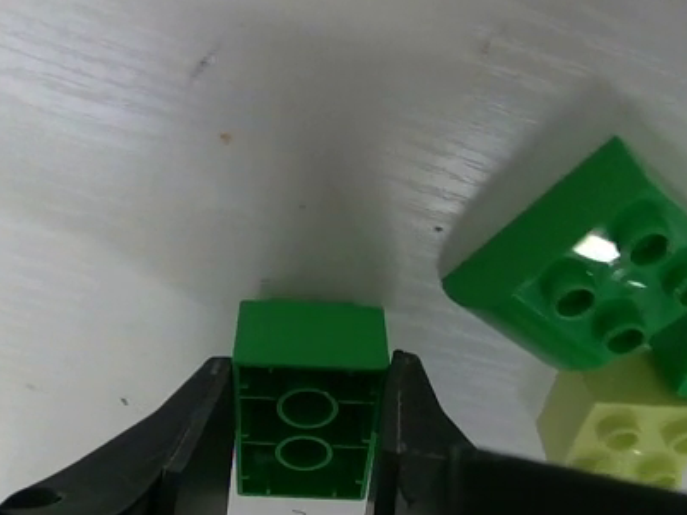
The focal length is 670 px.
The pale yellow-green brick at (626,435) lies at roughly 0.159 m from the camera.
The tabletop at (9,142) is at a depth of 0.131 m.
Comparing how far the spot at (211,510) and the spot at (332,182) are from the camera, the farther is the spot at (332,182).
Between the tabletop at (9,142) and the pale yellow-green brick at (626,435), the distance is 0.150 m.
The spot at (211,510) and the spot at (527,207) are 0.087 m apart.
